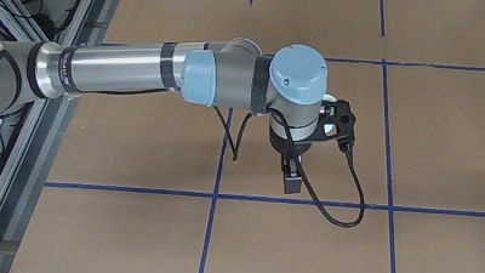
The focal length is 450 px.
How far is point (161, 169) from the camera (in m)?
1.06
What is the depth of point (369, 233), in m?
0.98
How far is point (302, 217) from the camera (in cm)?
99.5
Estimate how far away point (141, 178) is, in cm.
104.8
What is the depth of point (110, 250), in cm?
95.6
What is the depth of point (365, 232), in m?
0.98
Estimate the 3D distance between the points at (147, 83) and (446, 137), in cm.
73.8
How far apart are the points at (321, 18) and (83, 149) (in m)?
0.73
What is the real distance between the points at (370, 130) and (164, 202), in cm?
51.6
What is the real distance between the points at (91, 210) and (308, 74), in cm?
71.8
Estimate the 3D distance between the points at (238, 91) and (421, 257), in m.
0.62
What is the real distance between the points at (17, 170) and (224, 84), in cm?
170.0
